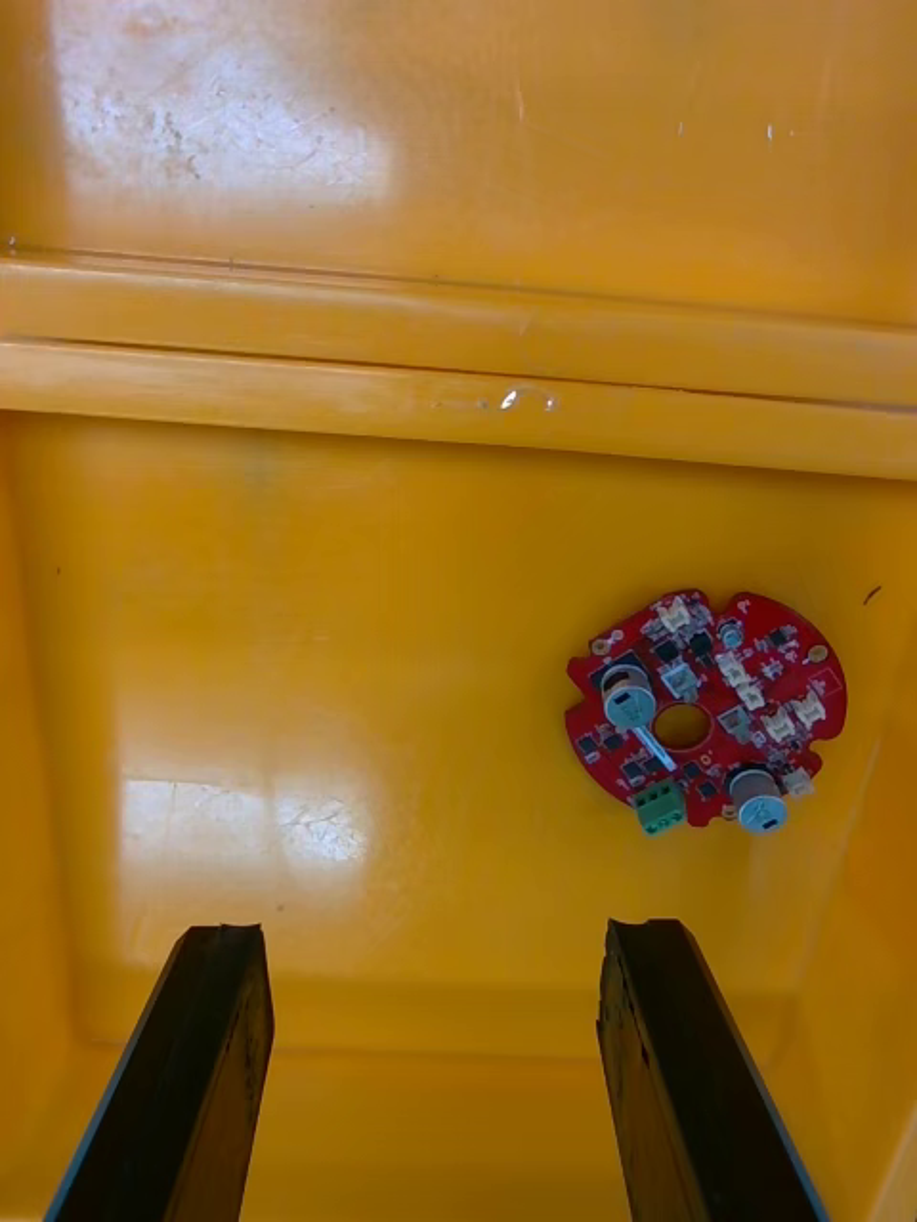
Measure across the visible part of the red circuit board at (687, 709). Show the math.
Real span ≈ 9.0 cm
Endpoints: (574, 745), (836, 662)
Span in the image = √((836 - 574)² + (745 - 662)²) = 275 px
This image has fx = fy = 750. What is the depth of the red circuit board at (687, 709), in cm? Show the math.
Depth = focal length × real span / span in the image = 750 × 9.0 / 275 = 24.5 cm
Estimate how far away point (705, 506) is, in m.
0.238
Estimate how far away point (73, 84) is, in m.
0.198
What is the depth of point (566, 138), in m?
0.204
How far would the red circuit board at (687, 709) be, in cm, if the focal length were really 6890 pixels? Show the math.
Depth = focal length × real span / span in the image = 6890 × 9.0 / 275 = 225.5 cm
